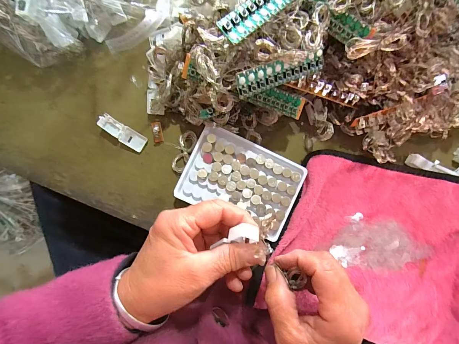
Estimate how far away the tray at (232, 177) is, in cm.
29.9
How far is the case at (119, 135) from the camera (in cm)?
30.0
